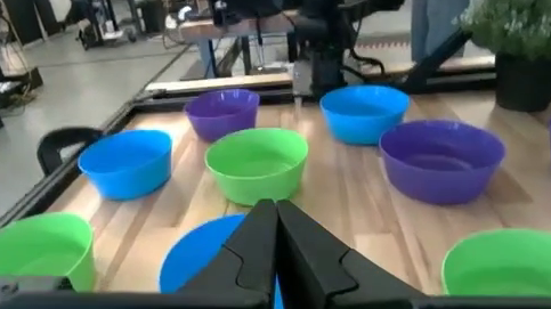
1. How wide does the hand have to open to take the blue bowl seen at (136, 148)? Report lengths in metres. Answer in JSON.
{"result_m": 0.114}
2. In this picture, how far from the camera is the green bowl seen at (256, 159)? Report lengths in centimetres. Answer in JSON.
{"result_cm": 49.5}
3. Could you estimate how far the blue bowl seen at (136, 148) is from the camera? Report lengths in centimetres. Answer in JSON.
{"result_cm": 52.8}
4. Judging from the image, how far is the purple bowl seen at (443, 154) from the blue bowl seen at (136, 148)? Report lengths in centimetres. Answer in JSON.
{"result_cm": 40.5}
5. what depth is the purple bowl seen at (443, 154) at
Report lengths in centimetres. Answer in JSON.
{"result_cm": 44.6}
